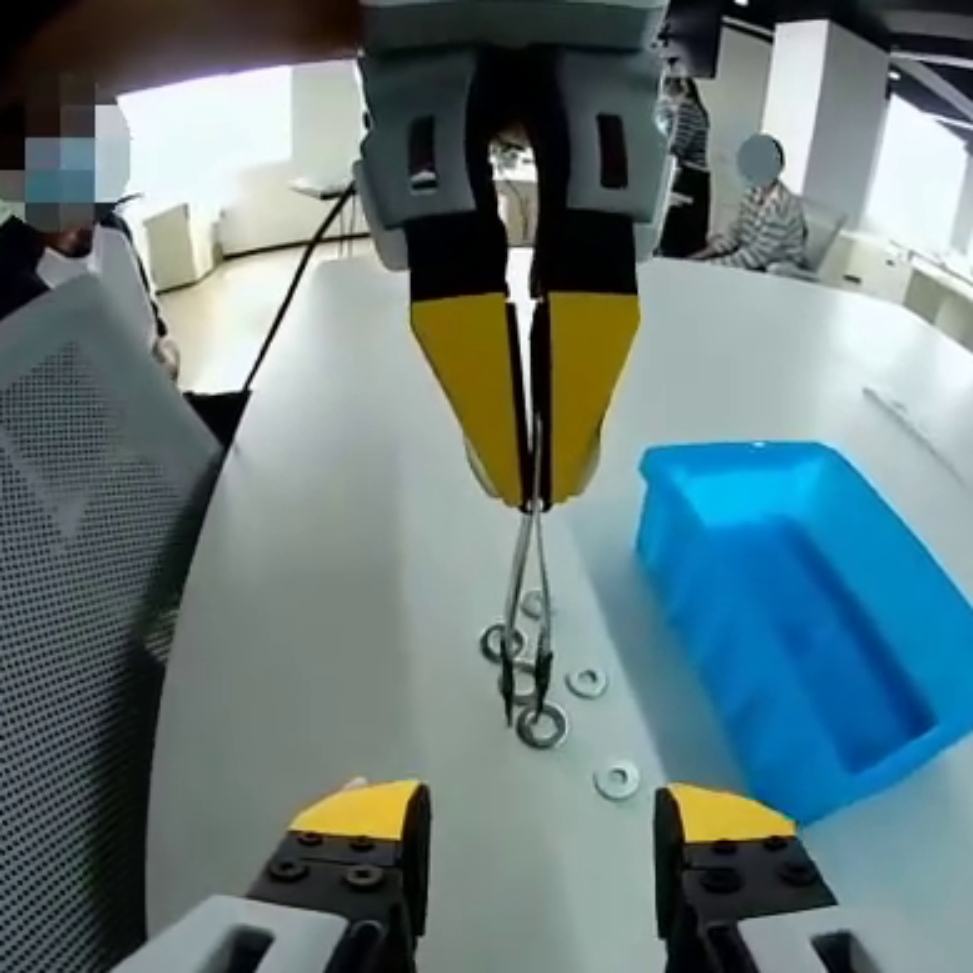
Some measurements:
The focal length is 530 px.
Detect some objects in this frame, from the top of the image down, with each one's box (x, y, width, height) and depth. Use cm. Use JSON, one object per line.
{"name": "gray mesh chair", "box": [768, 200, 80, 80], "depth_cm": 182.0}
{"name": "white cabinet", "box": [128, 200, 87, 93], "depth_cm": 257.8}
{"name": "white cabinet", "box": [820, 233, 90, 70], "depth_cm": 276.0}
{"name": "metal washer", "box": [480, 623, 48, 42], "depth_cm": 21.4}
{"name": "metal washer", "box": [565, 668, 43, 32], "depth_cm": 20.3}
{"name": "metal washer", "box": [593, 760, 47, 43], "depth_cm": 17.4}

